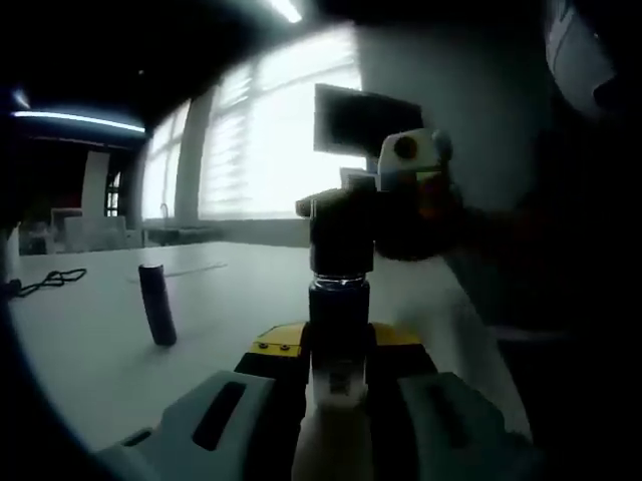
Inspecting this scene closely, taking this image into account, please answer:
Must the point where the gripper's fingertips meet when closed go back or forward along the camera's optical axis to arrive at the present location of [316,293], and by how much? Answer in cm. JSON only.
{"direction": "back", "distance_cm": 2.4}

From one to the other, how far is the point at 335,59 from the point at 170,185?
250.8 centimetres

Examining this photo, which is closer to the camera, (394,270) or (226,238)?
(394,270)

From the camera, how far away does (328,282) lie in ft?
0.336

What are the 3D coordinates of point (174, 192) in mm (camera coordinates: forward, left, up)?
(2189, 1985, 543)

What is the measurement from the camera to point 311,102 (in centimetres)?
141.8

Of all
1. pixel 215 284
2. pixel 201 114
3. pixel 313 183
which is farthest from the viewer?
pixel 201 114

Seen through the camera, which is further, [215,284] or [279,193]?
[279,193]

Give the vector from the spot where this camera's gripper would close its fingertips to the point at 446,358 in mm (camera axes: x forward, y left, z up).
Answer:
(21, -108, -59)

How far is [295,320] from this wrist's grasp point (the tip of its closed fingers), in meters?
0.137

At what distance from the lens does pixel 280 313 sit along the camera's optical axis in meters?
0.264

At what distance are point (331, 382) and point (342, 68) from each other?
1.846 m

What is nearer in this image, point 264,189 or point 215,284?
point 215,284

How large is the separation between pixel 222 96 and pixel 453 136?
7.823 ft

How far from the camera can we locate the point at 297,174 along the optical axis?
146.5 centimetres

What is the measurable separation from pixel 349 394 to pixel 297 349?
5.1 cm

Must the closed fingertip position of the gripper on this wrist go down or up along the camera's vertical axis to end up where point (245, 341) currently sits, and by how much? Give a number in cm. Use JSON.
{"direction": "down", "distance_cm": 5.6}

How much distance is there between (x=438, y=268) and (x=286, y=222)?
1166 millimetres

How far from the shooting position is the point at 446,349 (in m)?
0.159

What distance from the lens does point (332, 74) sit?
134.1 centimetres

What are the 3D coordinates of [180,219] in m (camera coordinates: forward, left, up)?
(2.110, 1.774, 0.181)

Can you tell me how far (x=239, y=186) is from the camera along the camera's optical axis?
170.0cm

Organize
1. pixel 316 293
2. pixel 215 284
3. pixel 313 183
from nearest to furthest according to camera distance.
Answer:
pixel 316 293 < pixel 215 284 < pixel 313 183

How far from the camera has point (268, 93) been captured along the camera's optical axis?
159.3 centimetres

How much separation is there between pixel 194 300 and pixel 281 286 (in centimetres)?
16.5

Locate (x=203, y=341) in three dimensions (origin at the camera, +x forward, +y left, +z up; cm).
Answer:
(16.9, 12.6, -10.7)

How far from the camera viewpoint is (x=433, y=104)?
1.033 metres
